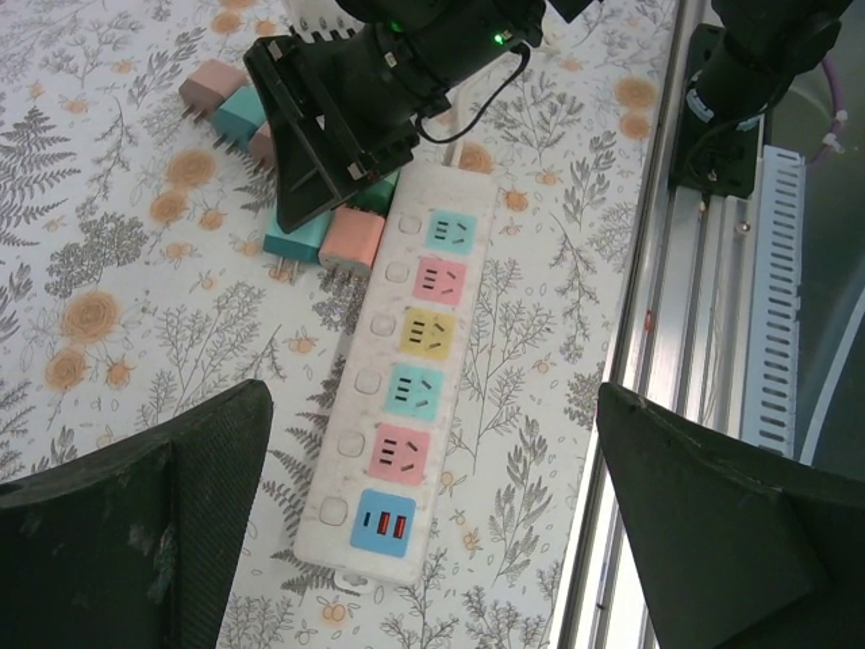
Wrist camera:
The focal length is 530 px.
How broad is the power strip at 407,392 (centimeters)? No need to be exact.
approx. 8 centimeters

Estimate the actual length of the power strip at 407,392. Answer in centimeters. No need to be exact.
approx. 30 centimeters

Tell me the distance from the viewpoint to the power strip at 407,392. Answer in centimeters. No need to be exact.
approx. 35 centimeters

